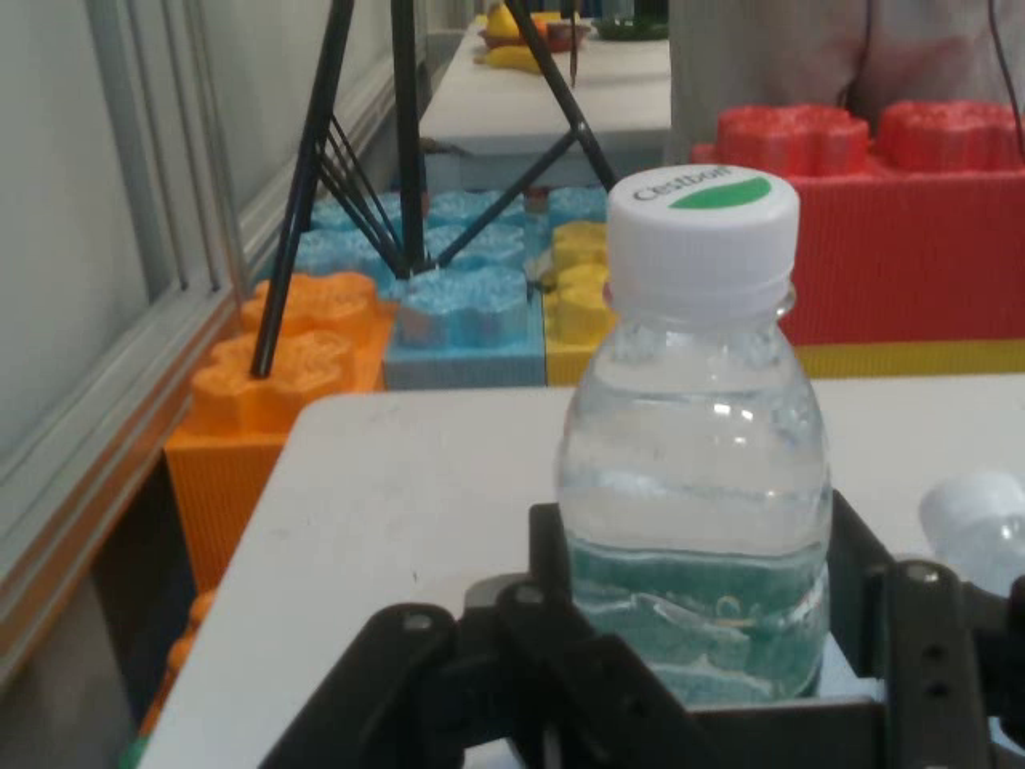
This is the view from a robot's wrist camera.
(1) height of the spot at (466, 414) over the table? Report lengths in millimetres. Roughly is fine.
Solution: 0 mm
